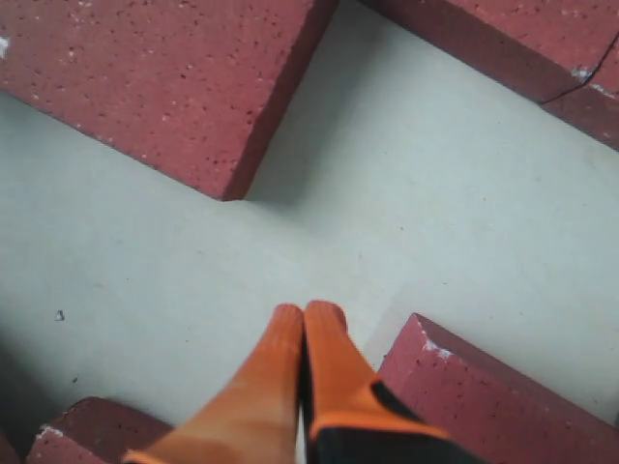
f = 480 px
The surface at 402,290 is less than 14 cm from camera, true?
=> no
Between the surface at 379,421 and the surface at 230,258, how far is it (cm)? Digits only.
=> 19.2
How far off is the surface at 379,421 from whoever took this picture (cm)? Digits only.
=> 6.9
